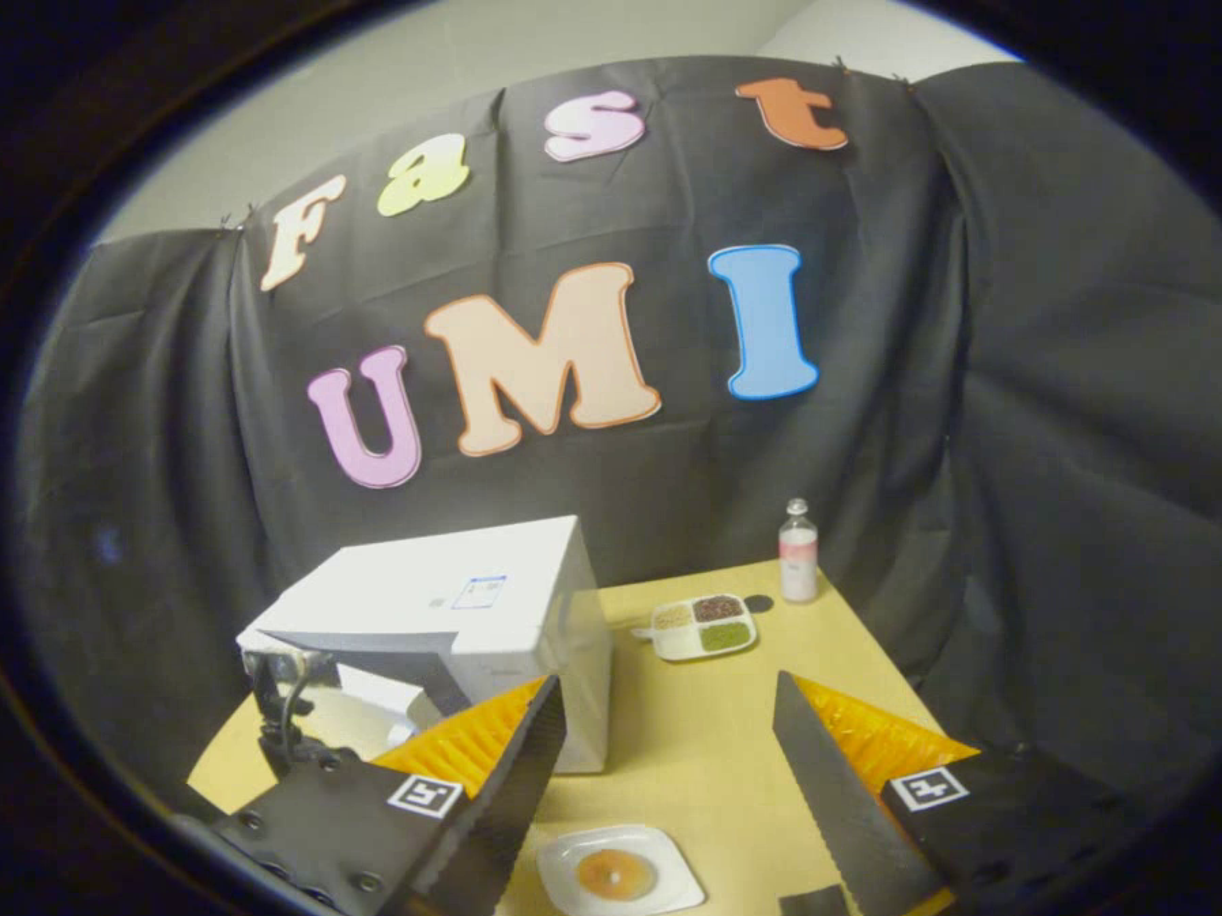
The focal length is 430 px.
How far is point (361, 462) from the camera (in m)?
0.713
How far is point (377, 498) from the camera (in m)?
0.739
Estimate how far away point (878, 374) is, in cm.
65.6
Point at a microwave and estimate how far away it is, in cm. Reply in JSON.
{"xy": [449, 613], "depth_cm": 36.4}
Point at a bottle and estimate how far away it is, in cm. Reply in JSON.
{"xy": [799, 549], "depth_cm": 62.5}
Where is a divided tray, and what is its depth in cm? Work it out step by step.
Location: (704, 625)
Edges: (647, 638), (753, 618)
Apparent size = √((753 − 647)² + (638 − 618)²) = 108 px
Actual size ≈ 16.8 cm
Distance = focal length × actual size ÷ apparent size = 430 × 16.8 ÷ 108 = 66.9 cm
